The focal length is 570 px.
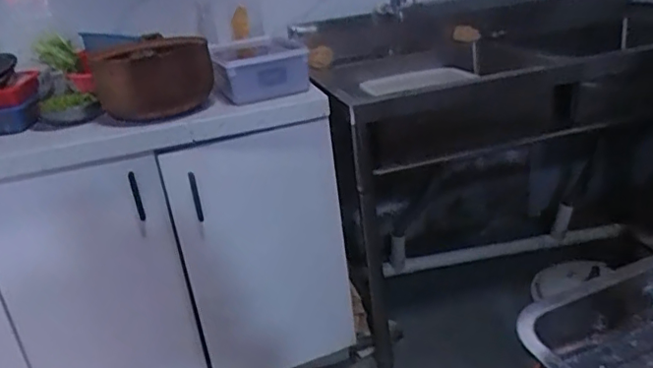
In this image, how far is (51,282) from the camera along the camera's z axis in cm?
134.1

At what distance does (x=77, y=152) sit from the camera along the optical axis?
49.61 inches

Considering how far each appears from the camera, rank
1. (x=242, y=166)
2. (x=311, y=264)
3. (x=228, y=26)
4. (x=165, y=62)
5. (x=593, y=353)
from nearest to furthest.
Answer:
(x=593, y=353) → (x=165, y=62) → (x=242, y=166) → (x=311, y=264) → (x=228, y=26)

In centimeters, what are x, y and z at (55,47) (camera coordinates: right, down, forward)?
(-68.6, -34.5, 143.7)

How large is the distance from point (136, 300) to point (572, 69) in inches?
52.35

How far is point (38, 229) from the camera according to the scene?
1297mm

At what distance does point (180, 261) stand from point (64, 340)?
1.169 feet

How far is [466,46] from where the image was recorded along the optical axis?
72.11 inches

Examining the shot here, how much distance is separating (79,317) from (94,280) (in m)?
0.104

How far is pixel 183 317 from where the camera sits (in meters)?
1.407

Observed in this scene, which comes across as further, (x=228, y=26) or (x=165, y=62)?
(x=228, y=26)

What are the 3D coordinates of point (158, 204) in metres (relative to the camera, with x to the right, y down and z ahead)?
(-0.382, 0.046, 1.292)

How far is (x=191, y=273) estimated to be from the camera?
135.4cm

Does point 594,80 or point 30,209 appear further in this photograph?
point 594,80

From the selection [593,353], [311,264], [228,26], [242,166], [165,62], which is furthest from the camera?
[228,26]

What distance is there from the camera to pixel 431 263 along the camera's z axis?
82.26 inches

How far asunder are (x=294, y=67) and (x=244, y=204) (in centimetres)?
32.1

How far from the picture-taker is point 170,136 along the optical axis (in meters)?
1.223

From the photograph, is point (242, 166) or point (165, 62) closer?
point (165, 62)

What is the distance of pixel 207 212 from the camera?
1.278 metres

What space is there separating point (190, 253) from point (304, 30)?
2.298 feet

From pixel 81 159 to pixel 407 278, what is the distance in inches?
49.01

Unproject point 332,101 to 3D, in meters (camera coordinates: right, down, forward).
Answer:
(0.015, -0.187, 1.291)
